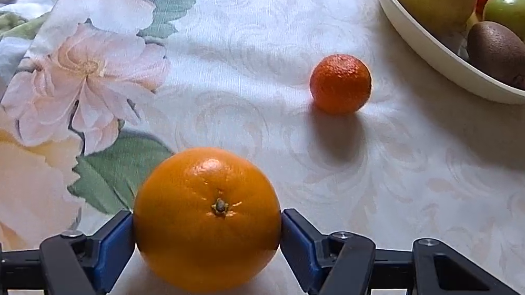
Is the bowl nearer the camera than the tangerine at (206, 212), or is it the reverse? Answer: The tangerine
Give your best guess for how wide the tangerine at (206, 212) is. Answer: 2.0 inches
